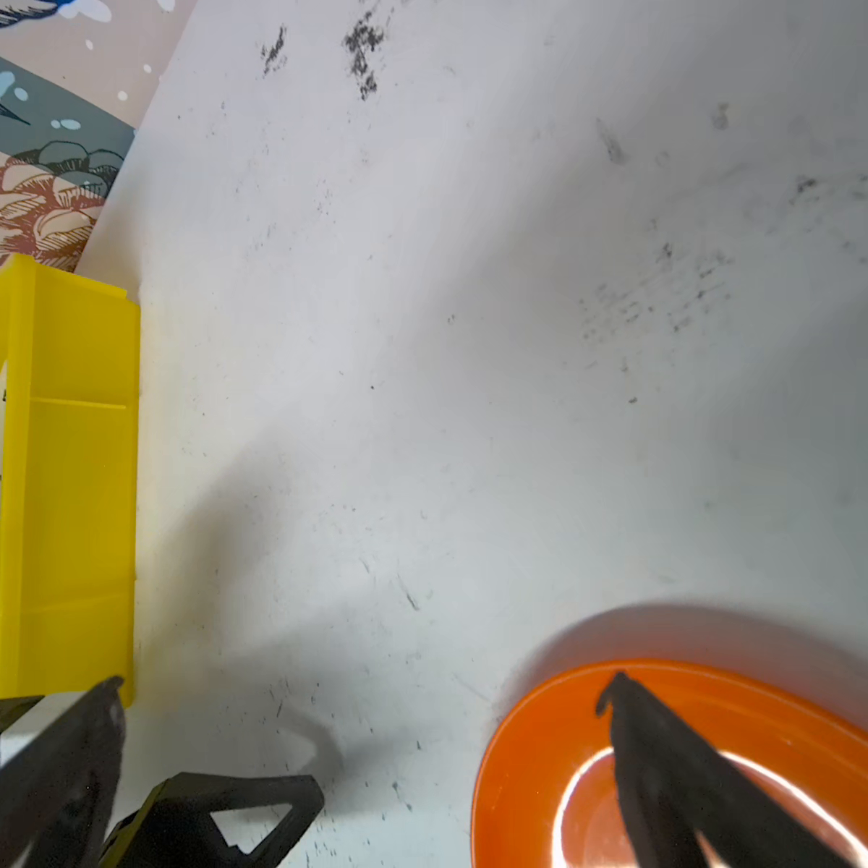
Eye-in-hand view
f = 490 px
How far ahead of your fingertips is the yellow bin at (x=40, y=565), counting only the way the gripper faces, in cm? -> The yellow bin lies ahead of the gripper tips, along the gripper axis, by 22.0 centimeters.
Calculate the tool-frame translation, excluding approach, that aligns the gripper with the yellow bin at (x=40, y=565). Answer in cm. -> The alignment correction needed for the yellow bin at (x=40, y=565) in the gripper's frame is 24.9 centimeters left and 16.1 centimeters down.
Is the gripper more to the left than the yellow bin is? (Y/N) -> N
